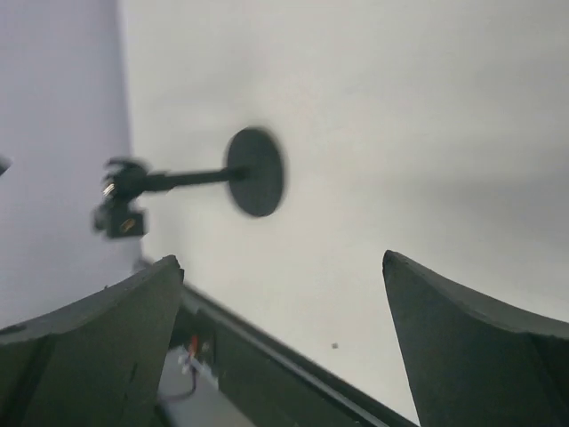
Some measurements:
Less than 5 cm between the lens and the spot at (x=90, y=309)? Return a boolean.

False

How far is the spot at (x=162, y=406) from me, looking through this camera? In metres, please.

Measured from the camera, the spot at (x=162, y=406) is 0.87 m away.

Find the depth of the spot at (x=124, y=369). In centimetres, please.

From the viewpoint of this photo, the spot at (x=124, y=369) is 10 cm away.

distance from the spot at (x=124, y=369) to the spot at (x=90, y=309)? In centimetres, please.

The spot at (x=124, y=369) and the spot at (x=90, y=309) are 2 cm apart.

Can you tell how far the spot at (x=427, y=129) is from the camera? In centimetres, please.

The spot at (x=427, y=129) is at a depth of 27 cm.

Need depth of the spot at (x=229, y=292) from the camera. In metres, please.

Along the camera's viewing axis, the spot at (x=229, y=292) is 0.54 m out.

